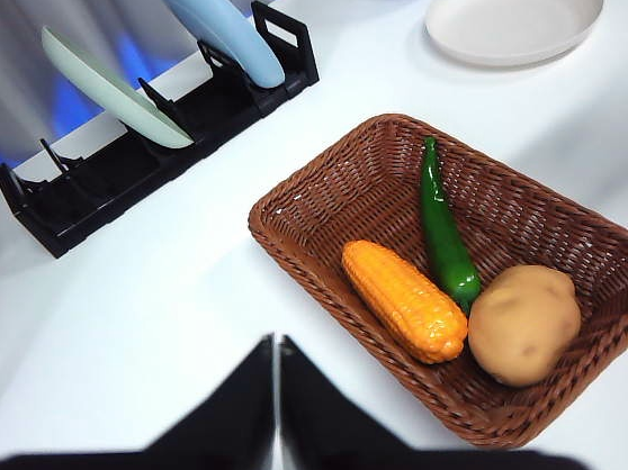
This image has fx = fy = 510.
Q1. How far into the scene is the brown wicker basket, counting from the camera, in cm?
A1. 51.9

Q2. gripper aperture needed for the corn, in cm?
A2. 4.8

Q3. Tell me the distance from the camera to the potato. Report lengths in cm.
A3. 34.2

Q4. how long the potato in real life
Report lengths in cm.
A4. 8.8

